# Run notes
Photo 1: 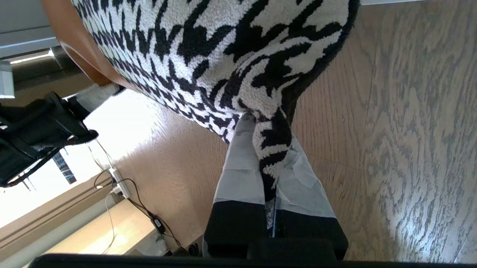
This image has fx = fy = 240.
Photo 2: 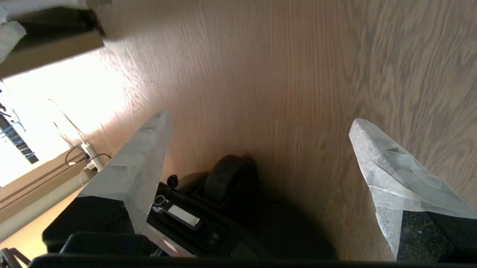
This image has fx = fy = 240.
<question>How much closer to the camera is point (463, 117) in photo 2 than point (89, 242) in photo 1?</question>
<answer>105.6 centimeters.</answer>
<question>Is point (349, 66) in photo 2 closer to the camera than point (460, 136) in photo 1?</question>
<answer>No.</answer>
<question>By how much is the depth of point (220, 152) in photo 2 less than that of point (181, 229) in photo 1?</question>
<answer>48.3 centimeters.</answer>
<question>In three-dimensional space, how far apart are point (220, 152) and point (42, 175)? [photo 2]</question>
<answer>Approx. 129.1 centimeters.</answer>
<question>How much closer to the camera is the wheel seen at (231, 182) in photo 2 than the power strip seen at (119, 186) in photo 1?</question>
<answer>89.9 centimeters.</answer>
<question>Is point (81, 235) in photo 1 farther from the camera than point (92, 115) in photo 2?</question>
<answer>Yes.</answer>
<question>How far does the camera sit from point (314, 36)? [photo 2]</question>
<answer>Approx. 32.9 centimeters.</answer>
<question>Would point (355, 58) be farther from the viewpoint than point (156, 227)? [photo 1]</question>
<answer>No.</answer>
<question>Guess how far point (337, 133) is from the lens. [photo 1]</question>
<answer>Approx. 33.6 centimeters.</answer>
